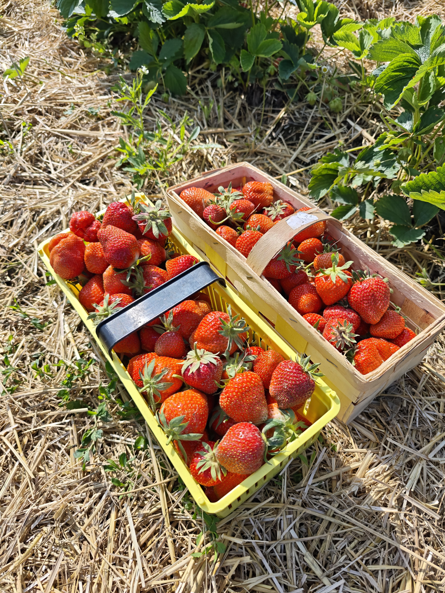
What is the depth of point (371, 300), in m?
0.408
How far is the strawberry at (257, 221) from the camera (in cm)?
58.8
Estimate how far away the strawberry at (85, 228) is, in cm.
46.8
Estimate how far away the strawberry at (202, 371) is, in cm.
39.5
